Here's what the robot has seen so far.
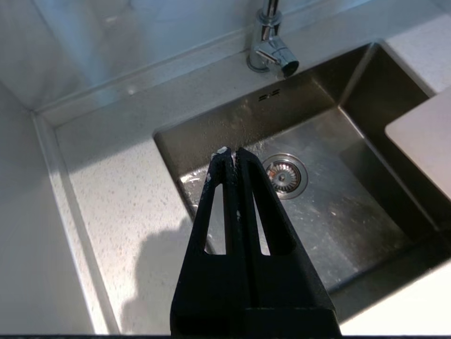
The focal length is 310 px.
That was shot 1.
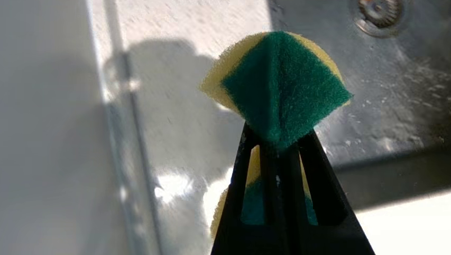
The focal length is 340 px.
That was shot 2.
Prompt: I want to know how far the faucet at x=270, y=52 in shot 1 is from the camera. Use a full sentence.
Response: The faucet at x=270, y=52 in shot 1 sits 56.5 centimetres from the camera.

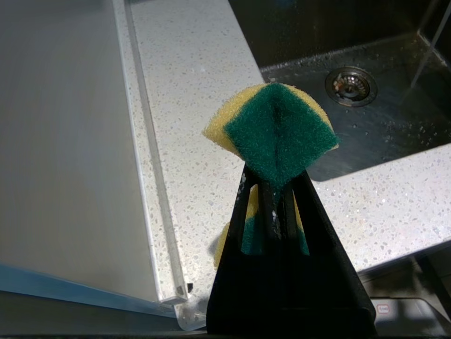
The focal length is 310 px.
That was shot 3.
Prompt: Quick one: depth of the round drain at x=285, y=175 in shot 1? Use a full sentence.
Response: The z-distance from the camera to the round drain at x=285, y=175 in shot 1 is 77.5 centimetres.

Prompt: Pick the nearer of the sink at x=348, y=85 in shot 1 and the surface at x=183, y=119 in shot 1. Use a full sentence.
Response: Of the sink at x=348, y=85 in shot 1 and the surface at x=183, y=119 in shot 1, the lower depth value goes to the surface at x=183, y=119 in shot 1.

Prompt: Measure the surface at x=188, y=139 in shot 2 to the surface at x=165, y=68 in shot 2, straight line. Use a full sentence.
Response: The actual distance between the surface at x=188, y=139 in shot 2 and the surface at x=165, y=68 in shot 2 is close to 7.7 centimetres.

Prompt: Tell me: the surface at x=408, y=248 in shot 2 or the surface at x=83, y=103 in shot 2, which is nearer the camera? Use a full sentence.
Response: From the camera's viewpoint, the closer of the surface at x=408, y=248 in shot 2 and the surface at x=83, y=103 in shot 2 is the surface at x=83, y=103 in shot 2.

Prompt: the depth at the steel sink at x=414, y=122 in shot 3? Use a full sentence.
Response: The depth of the steel sink at x=414, y=122 in shot 3 is 63.1 centimetres.

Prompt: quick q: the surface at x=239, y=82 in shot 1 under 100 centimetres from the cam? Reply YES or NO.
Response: YES

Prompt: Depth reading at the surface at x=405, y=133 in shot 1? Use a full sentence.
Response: The surface at x=405, y=133 in shot 1 has a depth from the camera of 57.1 centimetres.

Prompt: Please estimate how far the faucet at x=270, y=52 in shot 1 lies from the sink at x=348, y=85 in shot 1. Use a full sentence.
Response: The segment joining the faucet at x=270, y=52 in shot 1 and the sink at x=348, y=85 in shot 1 has a length of 29.6 centimetres.

